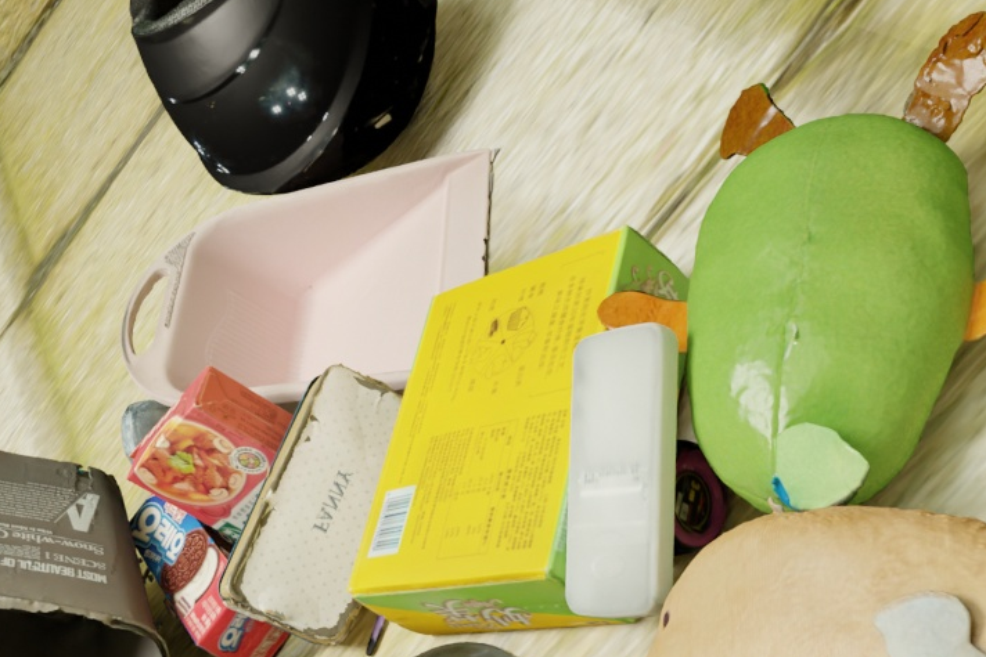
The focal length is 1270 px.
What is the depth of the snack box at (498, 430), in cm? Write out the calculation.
Endpoints: (596, 236), (495, 631)
Real size ~ 22.9 cm
Size in pixels = sqrt((596 - 495)**2 + (631 - 236)**2) = 408 px
Distance from the camera = focal length * real size / size in pixels = 1270 * 22.9 / 408 = 71.3 cm
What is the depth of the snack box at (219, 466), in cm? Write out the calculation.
Endpoints: (250, 390), (177, 506)
Real size ~ 9.6 cm
Size in pixels = sqrt((250 - 177)**2 + (506 - 390)**2) = 137 px
Distance from the camera = focal length * real size / size in pixels = 1270 * 9.6 / 137 = 89.0 cm
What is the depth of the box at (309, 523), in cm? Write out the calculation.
Endpoints: (380, 381), (274, 626)
Real size ~ 17.1 cm
Size in pixels = sqrt((380 - 274)**2 + (626 - 381)**2) = 267 px
Distance from the camera = focal length * real size / size in pixels = 1270 * 17.1 / 267 = 81.3 cm
